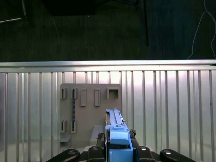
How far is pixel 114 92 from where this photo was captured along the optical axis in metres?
0.45

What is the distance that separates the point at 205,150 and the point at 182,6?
4.517 ft

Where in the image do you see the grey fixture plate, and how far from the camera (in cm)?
(89,108), 44.8 cm

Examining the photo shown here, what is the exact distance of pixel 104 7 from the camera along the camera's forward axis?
1294 millimetres

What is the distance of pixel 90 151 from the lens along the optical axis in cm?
10.1

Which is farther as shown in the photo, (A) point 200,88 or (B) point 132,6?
(B) point 132,6

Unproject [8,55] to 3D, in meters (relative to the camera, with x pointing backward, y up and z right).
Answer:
(-1.272, 0.267, -0.962)

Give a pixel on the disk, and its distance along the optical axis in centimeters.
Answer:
(116,129), 13.3 centimeters

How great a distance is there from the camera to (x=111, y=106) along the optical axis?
450mm

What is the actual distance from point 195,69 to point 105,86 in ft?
1.06

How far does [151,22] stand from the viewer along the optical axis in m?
1.30

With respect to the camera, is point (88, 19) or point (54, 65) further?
point (88, 19)

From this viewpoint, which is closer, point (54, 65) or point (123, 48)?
point (54, 65)

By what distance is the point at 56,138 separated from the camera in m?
0.46

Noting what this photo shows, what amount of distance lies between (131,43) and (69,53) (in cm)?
59.8

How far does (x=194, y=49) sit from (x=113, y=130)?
1.48 metres

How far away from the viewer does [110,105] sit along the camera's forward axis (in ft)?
1.48

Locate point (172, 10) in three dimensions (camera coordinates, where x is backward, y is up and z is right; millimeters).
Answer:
(-1311, 713, 634)

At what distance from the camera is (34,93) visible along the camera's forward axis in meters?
0.46
